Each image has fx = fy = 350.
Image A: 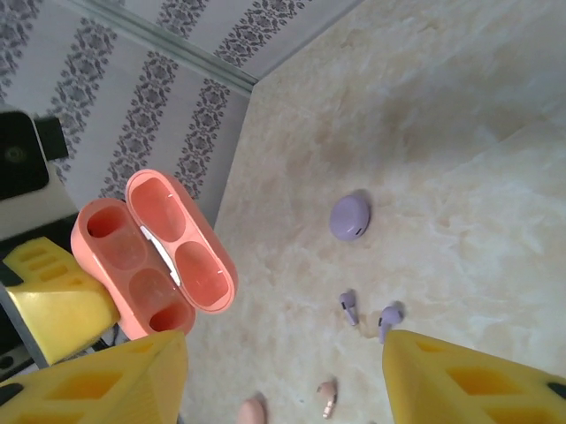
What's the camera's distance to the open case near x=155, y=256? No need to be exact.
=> Its depth is about 13 centimetres.
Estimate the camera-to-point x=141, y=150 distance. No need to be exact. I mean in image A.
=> I'd estimate 77 centimetres.
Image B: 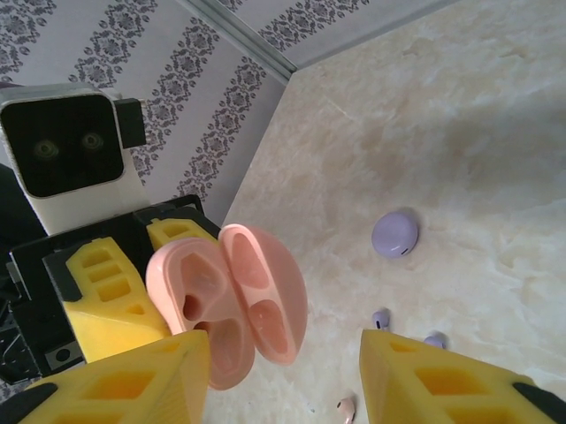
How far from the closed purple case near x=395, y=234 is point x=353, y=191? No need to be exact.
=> It's about 12 centimetres.
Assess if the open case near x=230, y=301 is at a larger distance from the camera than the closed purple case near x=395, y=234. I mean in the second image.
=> no
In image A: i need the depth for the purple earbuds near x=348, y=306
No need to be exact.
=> I'd estimate 34 centimetres.
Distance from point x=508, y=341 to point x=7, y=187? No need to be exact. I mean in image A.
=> 29 centimetres
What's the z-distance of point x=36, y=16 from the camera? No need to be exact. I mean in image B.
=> I'd say 60 centimetres.
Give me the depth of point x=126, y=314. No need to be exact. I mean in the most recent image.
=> 11 centimetres.
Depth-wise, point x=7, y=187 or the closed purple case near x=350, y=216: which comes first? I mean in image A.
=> Point x=7, y=187 is closer to the camera.
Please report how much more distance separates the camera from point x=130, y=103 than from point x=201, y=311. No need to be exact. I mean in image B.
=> Depth difference is 6 centimetres.
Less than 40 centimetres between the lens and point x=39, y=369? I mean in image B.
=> yes
